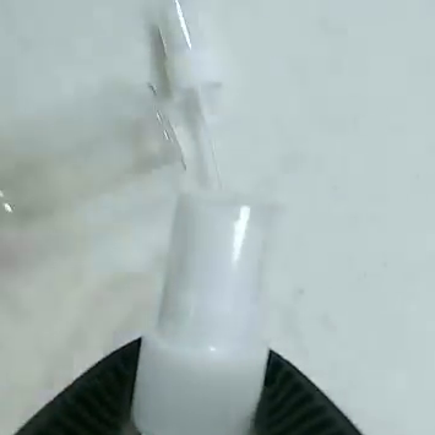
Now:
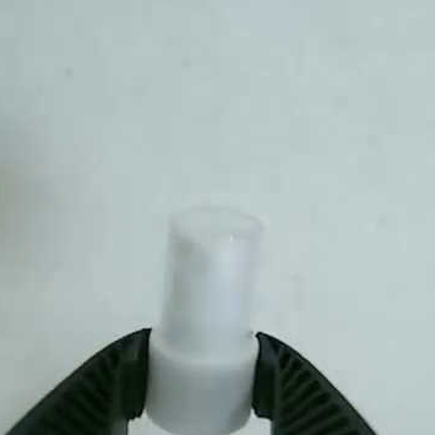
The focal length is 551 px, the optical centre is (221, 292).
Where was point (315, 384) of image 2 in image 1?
on the gripper
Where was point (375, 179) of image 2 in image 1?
out of view
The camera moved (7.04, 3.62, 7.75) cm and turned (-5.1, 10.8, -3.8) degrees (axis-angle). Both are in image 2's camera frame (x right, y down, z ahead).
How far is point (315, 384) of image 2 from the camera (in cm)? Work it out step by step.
In image 1: it moves with the camera, so can't triangulate
Estimated depth: about 11.6 cm
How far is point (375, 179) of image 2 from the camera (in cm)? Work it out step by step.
In image 1: out of view, so can't triangulate
Estimated depth: about 22.0 cm
